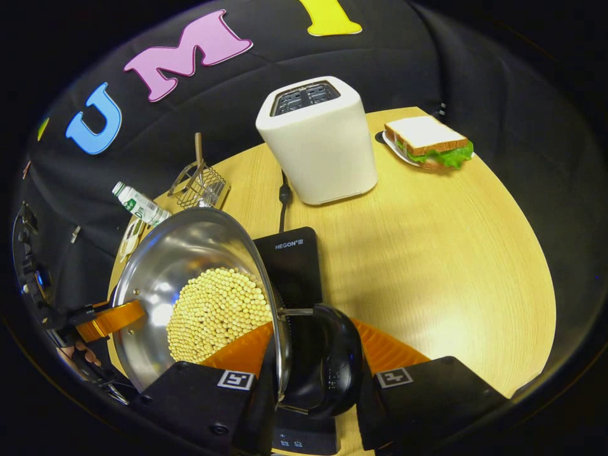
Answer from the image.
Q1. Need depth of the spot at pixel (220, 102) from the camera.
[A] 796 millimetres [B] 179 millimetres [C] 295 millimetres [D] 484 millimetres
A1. D

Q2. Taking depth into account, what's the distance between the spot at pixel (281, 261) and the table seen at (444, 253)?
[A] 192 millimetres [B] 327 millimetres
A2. A

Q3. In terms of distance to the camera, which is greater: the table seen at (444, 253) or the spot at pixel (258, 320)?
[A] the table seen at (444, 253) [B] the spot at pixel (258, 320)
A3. A

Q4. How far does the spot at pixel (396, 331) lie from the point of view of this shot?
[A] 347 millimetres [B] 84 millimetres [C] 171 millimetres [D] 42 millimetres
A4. C

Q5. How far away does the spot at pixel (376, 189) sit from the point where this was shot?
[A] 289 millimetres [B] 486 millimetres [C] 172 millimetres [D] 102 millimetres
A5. A

